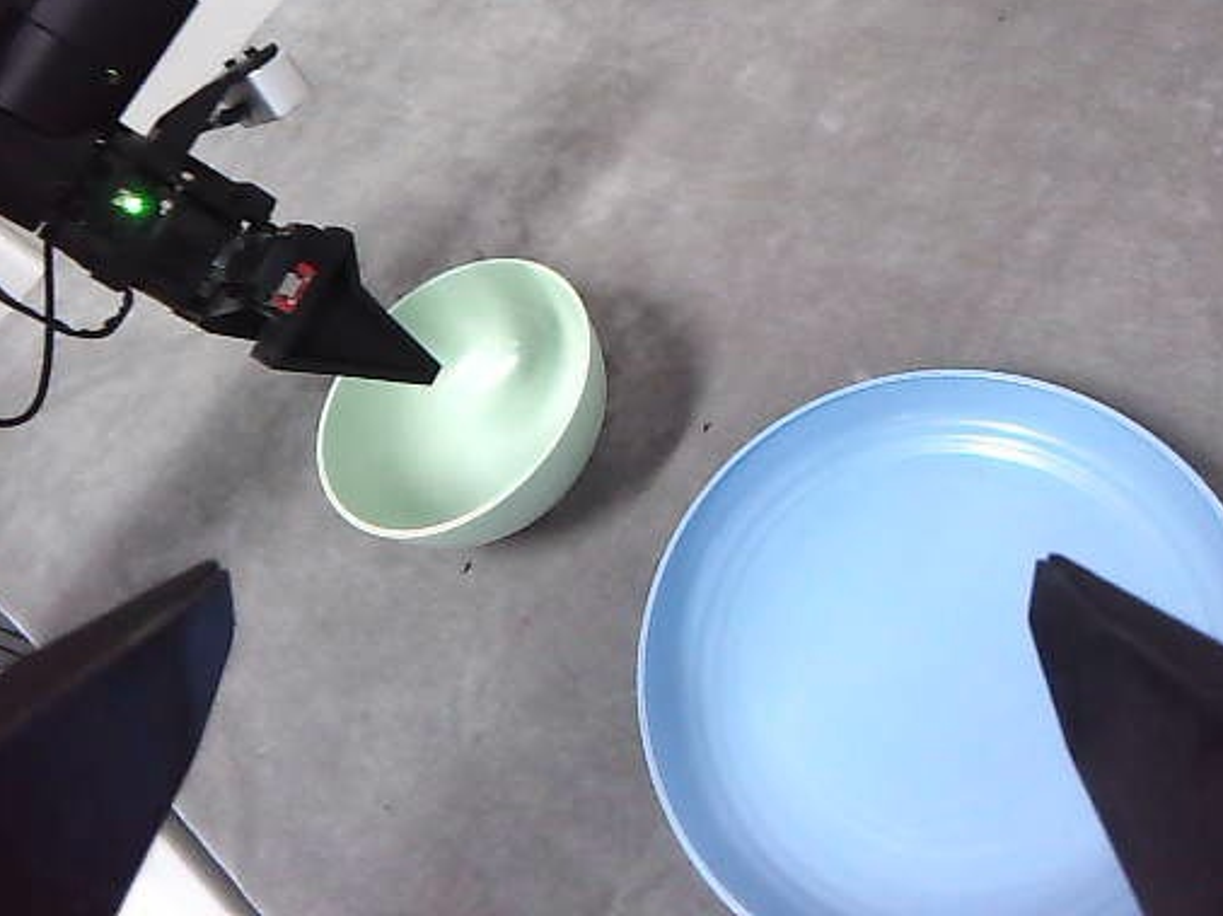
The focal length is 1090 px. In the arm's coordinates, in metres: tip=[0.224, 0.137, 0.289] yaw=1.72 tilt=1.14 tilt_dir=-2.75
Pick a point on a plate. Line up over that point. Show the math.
Plate: pixel (963, 639)
Where the gripper would land: below the image
Error right in the image ~ -0.007 m
Error up in the image ~ 0.103 m
Image right, in the arm's axes = (cos(yaw), sin(yaw)) = (cos(1.72), sin(1.72)) = (-0.149, 0.989)
Image up, in the arm's axes = (-sin(yaw), cos(yaw)) = (-0.989, -0.149)
Move = error right * image right + error up * image up = -0.007 * (-0.149, 0.989) + 0.103 * (-0.989, -0.149) = (-0.101, -0.022) m
Target = tip + move = (0.224, 0.137) + (-0.101, -0.022) = (0.123, 0.115) m
Length of the move = sqrt((-0.101)**2 + (-0.022)**2) = 0.103 m
Lined up before moving (within 0.02 m)? 0.103 >= 0.02, so no
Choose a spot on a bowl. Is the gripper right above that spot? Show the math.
Bowl: pixel (467, 399)
Where the gripper would land: below the image
Error right in the image ~ -0.208 m
Error up in the image ~ 0.256 m
Image right, in the arm's axes = (cos(yaw), sin(yaw)) = (cos(1.72), sin(1.72)) = (-0.149, 0.989)
Image up, in the arm's axes = (-sin(yaw), cos(yaw)) = (-0.989, -0.149)
Move = error right * image right + error up * image up = -0.208 * (-0.149, 0.989) + 0.256 * (-0.989, -0.149) = (-0.222, -0.244) m
Target = tip + move = (0.224, 0.137) + (-0.222, -0.244) = (0.002, -0.107) m
Length of the move = sqrt((-0.222)**2 + (-0.244)**2) = 0.330 m
Lined up (within 0.02 m)? 0.330 >= 0.02, so no
